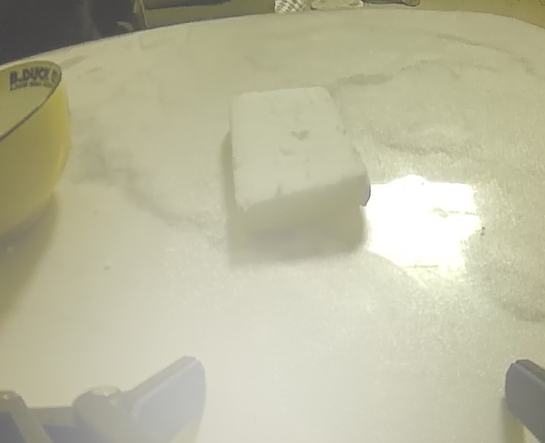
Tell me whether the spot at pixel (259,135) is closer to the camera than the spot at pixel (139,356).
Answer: no
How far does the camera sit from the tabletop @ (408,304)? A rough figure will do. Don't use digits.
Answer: seventeen centimetres
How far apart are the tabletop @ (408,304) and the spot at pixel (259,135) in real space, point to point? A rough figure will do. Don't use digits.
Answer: twelve centimetres
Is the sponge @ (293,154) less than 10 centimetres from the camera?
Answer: no
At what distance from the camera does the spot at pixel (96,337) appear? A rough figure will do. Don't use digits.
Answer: eighteen centimetres
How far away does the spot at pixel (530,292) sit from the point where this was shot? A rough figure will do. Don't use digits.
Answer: seventeen centimetres
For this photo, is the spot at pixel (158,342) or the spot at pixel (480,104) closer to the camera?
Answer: the spot at pixel (158,342)
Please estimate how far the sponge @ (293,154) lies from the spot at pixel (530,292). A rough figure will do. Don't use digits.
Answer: twelve centimetres
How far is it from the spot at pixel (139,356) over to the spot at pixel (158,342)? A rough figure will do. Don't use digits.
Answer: one centimetre
